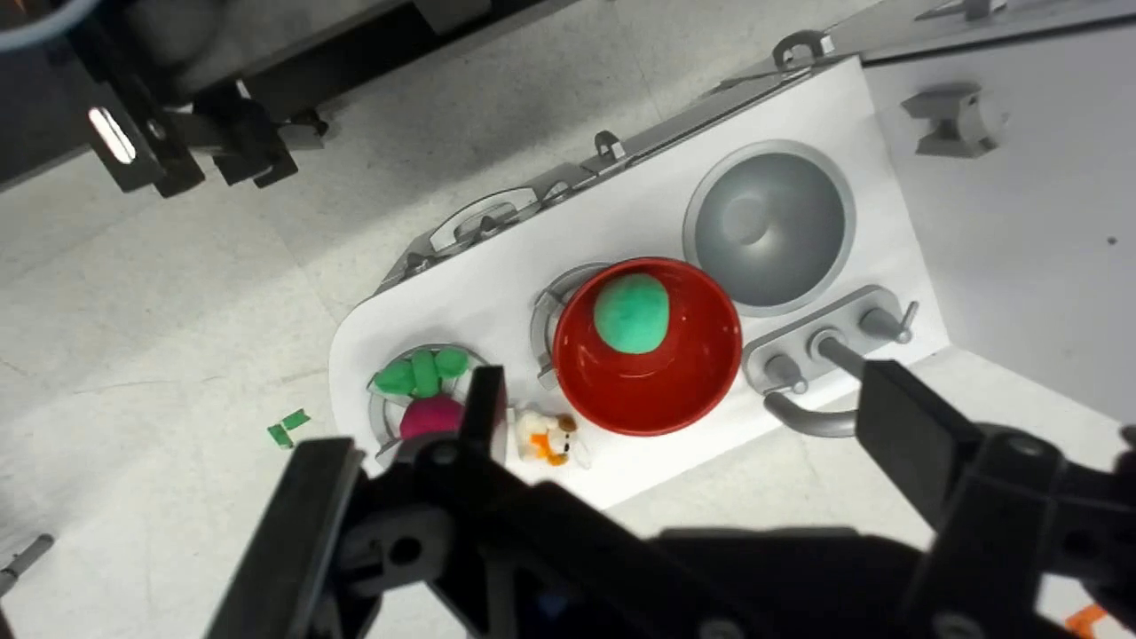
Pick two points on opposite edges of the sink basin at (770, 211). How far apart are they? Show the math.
Actual size ≈ 15.3 cm
Edge pixels: (715, 166), (831, 281)
Size in pixels = √((831 - 715)² + (281 - 166)²) = 163 px
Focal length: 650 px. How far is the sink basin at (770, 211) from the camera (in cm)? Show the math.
Depth = focal length × actual size / size in pixels = 650 × 15.3 / 163 = 61.0 cm
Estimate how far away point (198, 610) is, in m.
1.15
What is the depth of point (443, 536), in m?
0.11
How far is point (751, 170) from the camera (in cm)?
58.1
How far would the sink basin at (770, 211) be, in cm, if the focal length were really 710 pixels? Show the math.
Depth = focal length × actual size / size in pixels = 710 × 15.3 / 163 = 66.6 cm
